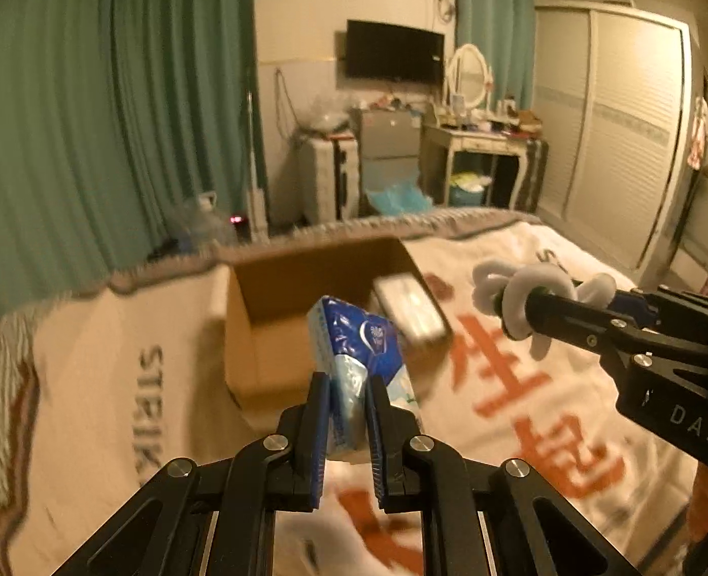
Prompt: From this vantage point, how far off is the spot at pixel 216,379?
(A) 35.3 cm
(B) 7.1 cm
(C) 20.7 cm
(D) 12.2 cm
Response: (A)

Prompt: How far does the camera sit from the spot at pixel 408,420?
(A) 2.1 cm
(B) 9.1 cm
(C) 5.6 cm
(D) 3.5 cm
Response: (B)

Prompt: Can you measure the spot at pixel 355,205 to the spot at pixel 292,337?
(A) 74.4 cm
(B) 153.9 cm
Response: (B)

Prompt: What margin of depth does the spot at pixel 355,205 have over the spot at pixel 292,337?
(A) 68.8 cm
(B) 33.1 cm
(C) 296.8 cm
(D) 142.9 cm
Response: (D)

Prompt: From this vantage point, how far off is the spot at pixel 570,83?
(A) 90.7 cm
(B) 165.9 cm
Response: (B)

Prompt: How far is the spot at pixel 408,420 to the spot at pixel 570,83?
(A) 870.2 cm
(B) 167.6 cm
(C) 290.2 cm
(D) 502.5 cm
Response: (C)

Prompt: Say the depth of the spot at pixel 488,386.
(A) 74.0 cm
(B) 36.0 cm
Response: (B)

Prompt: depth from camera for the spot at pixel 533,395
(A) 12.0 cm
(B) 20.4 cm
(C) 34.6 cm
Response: (C)

